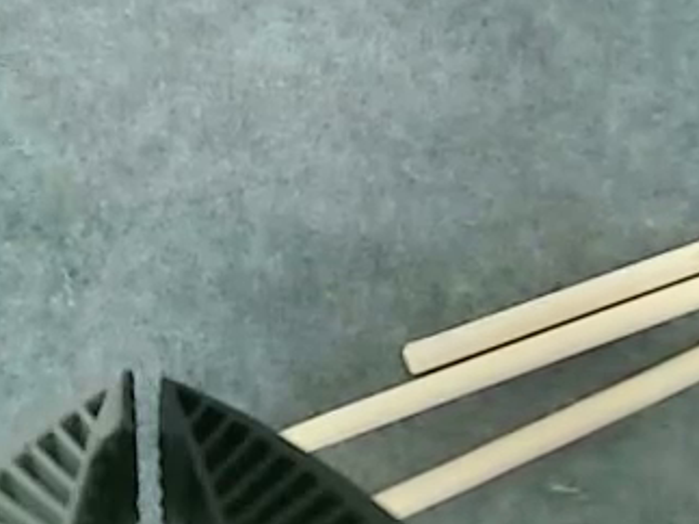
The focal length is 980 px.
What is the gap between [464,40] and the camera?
0.533 ft

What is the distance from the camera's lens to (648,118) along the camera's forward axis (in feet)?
0.56

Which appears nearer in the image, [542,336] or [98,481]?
[98,481]

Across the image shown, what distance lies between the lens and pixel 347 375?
0.537 ft

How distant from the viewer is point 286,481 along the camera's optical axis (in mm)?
107

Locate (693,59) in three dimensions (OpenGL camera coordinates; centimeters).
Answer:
(5.6, 3.3, -17.1)

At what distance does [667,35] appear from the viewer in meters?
0.17

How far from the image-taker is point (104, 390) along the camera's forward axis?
122 mm

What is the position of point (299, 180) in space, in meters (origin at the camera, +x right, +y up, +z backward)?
(-0.008, 0.013, -0.158)

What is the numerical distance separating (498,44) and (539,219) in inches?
1.15

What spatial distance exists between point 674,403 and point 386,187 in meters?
0.06

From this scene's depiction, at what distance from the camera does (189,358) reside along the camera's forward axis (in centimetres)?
15.8

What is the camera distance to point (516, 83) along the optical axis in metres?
0.17

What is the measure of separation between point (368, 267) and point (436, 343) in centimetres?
1.7

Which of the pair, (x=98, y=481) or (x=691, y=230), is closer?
(x=98, y=481)

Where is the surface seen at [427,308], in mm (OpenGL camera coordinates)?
(13, -8, -165)

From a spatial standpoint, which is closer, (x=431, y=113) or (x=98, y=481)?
(x=98, y=481)

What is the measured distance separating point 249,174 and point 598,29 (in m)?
0.06

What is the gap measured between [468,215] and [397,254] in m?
0.01

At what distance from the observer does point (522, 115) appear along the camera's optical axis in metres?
0.17

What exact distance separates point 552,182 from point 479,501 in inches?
2.11
